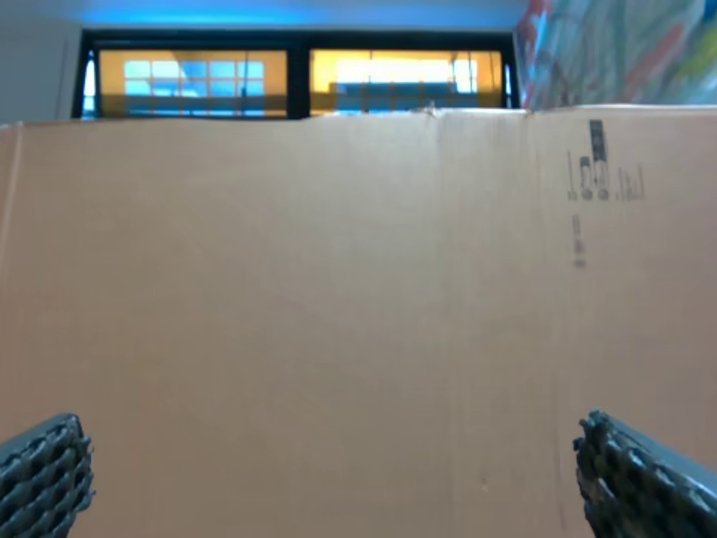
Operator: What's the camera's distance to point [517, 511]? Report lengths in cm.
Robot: 63.6cm.
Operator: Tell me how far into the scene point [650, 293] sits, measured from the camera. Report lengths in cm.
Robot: 71.5cm.
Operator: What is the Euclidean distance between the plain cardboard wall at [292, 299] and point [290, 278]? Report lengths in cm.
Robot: 3.0cm.
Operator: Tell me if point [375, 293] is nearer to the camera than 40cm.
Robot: No.
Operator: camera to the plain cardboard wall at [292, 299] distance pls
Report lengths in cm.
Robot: 68.4cm.
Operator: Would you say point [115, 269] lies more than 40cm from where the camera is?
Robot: Yes.
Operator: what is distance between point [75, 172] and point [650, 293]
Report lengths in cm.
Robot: 87.2cm.
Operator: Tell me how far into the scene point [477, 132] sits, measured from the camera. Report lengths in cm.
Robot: 75.0cm.
